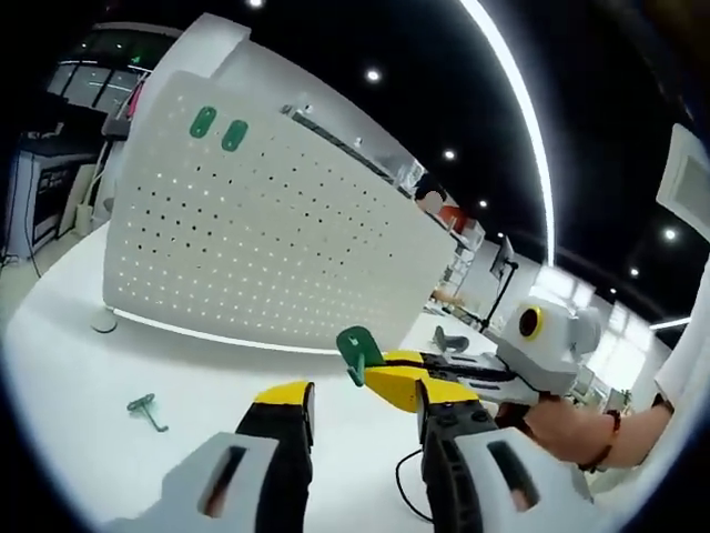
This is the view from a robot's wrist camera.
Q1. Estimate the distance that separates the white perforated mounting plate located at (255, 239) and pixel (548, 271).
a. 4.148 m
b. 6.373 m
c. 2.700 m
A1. b. 6.373 m

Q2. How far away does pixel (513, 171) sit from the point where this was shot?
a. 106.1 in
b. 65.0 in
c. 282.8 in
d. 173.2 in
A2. a. 106.1 in

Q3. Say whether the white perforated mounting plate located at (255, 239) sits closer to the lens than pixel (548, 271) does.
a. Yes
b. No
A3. a. Yes

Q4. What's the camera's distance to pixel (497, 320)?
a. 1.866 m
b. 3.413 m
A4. b. 3.413 m

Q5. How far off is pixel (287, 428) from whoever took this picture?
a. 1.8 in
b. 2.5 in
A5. b. 2.5 in

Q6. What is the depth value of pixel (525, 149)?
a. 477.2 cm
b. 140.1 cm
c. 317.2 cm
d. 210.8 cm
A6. d. 210.8 cm

